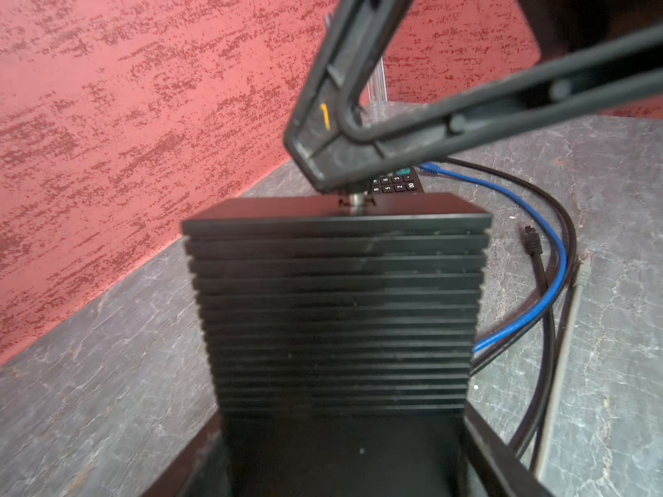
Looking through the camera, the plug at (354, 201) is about 6.6 centimetres away.
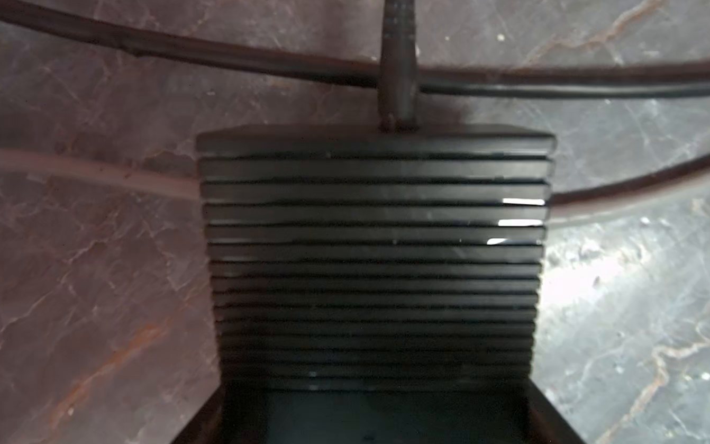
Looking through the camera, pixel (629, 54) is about 9.2 centimetres away.
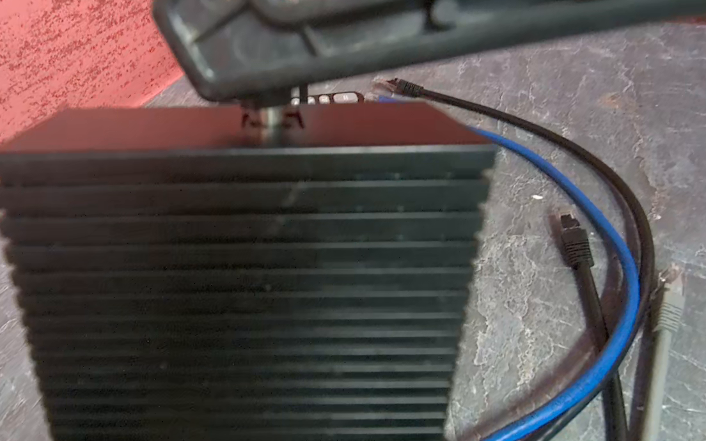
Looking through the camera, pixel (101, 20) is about 44.4 centimetres away.
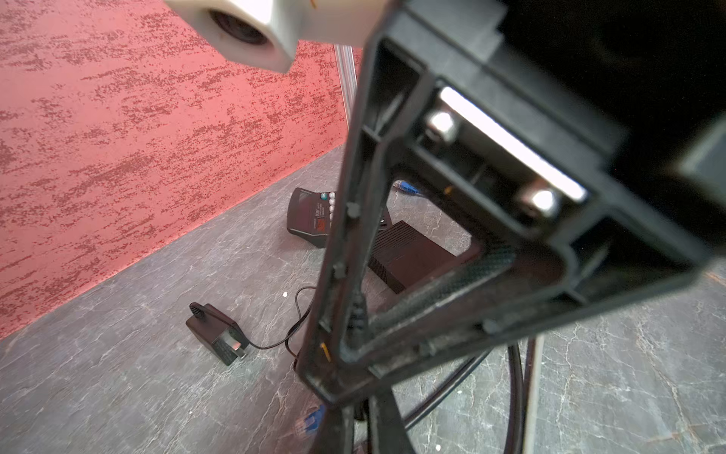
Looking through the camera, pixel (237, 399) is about 21.7 centimetres away.
